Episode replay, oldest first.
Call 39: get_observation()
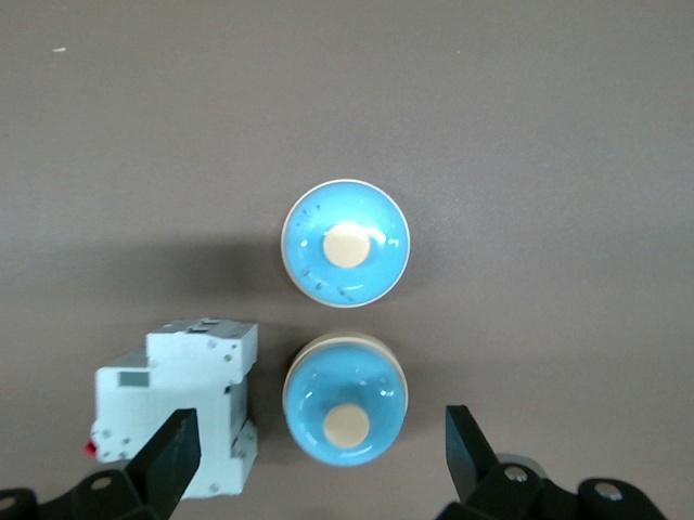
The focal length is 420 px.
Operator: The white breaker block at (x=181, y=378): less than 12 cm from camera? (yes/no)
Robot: no
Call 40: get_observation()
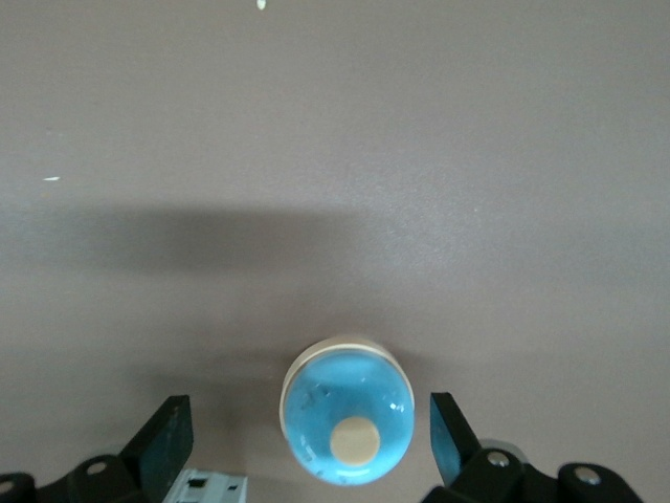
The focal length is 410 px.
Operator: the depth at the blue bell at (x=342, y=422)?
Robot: 16 cm
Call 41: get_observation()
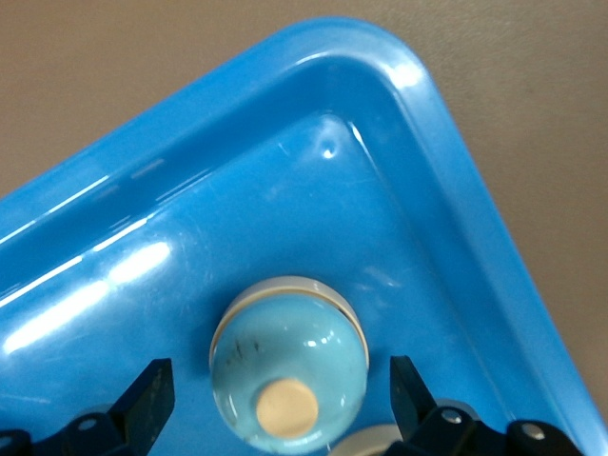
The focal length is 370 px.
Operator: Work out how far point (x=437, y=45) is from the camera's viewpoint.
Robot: 15 cm
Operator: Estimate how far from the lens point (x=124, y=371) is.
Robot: 16 cm
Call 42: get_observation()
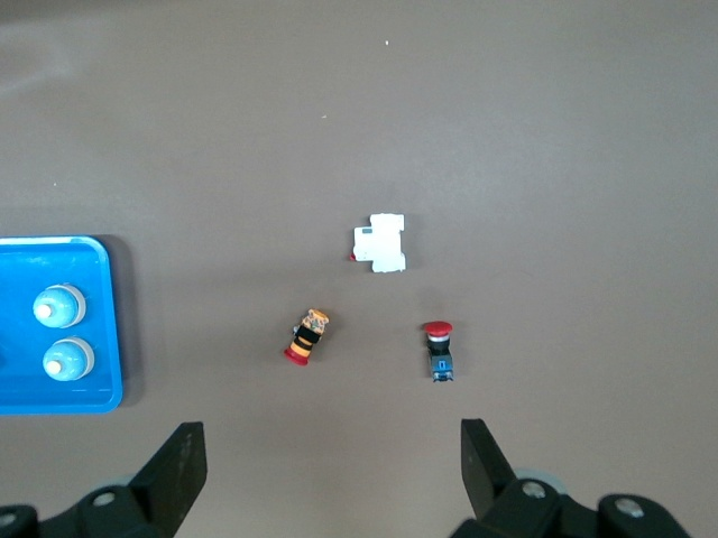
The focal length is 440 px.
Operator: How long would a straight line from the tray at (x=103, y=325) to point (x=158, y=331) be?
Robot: 8 cm
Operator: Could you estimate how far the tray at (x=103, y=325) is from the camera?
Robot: 65 cm
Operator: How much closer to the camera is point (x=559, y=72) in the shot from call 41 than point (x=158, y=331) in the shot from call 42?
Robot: 50 cm
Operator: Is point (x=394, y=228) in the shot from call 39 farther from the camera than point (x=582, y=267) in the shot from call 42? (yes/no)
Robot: no
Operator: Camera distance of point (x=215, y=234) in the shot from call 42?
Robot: 62 cm
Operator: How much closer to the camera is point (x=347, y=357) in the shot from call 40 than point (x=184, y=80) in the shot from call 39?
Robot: 3 cm
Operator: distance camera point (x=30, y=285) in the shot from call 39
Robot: 22 cm
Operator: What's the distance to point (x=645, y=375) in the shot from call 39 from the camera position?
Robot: 23 cm
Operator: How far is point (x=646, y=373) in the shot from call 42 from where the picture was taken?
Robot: 62 cm
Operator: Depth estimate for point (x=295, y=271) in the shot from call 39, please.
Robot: 19 cm
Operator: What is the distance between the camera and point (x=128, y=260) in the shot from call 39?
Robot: 22 cm
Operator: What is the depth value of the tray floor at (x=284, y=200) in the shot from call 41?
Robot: 15 cm
